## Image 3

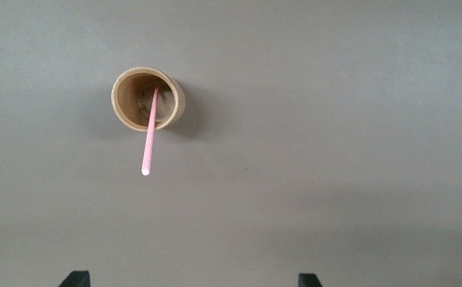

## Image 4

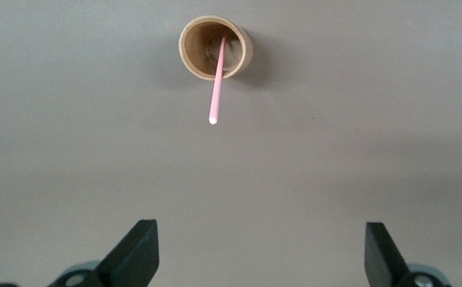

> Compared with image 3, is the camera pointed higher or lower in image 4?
lower
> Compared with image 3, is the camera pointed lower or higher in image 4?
lower
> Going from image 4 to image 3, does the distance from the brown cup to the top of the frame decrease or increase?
increase
